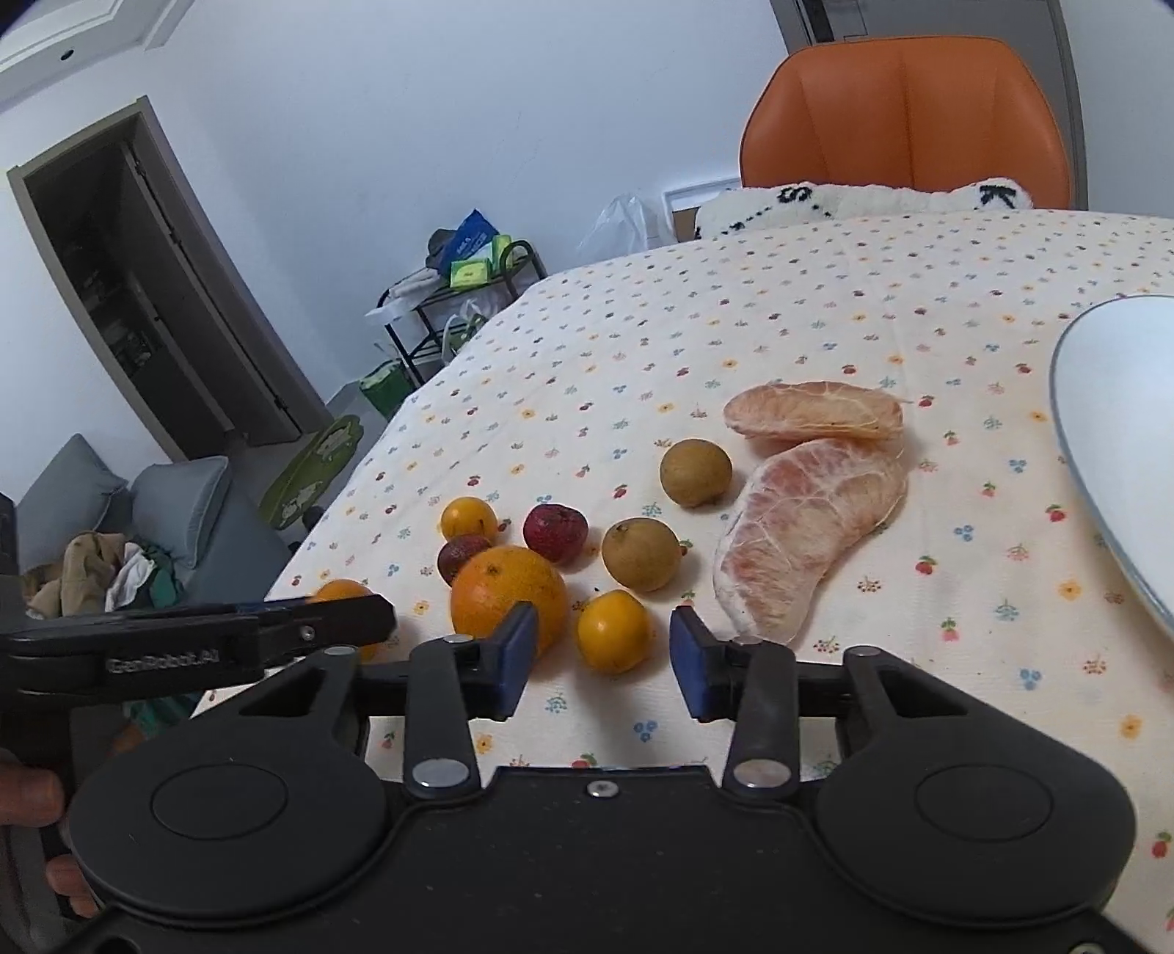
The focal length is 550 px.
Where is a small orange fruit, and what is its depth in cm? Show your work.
Location: (499, 577)
Endpoints: (452, 581), (568, 609)
Size in the image = √((568 − 452)² + (609 − 581)²) = 119 px
Physical size ≈ 4.1 cm
Depth = focal length × physical size ÷ size in the image = 550 × 4.1 ÷ 119 = 18.9 cm
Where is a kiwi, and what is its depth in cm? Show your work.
Location: (695, 468)
Endpoints: (661, 482), (729, 460)
Size in the image = √((729 − 661)² + (482 − 460)²) = 71 px
Physical size ≈ 2.7 cm
Depth = focal length × physical size ÷ size in the image = 550 × 2.7 ÷ 71 = 20.9 cm
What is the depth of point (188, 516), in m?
1.140
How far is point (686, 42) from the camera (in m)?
1.153
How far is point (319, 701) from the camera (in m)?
0.070
